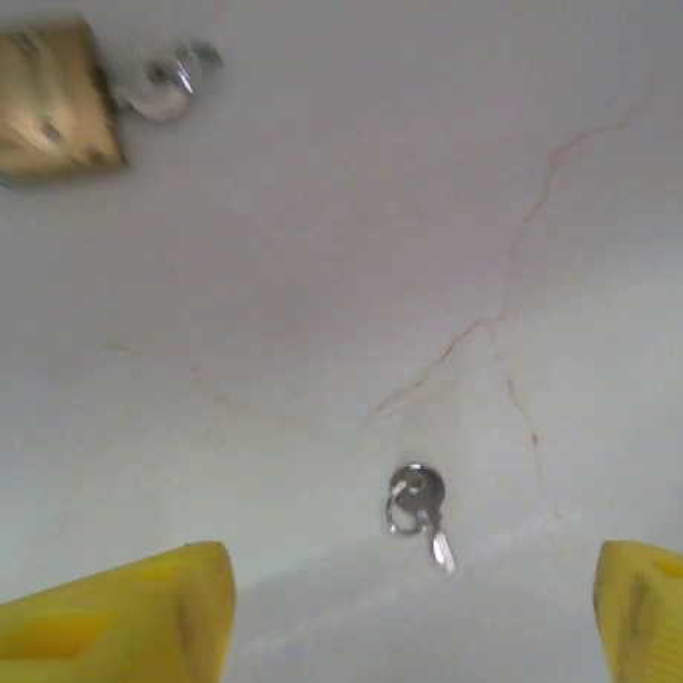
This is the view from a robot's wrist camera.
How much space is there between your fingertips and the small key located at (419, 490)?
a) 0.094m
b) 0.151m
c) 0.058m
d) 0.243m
c) 0.058m
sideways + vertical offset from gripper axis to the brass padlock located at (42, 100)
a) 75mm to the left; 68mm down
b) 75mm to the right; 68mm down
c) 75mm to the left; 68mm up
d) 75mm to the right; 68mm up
c) 75mm to the left; 68mm up
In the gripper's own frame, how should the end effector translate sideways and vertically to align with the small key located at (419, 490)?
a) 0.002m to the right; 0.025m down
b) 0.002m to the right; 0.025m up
a) 0.002m to the right; 0.025m down
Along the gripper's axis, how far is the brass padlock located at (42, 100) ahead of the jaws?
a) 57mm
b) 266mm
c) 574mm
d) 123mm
a) 57mm
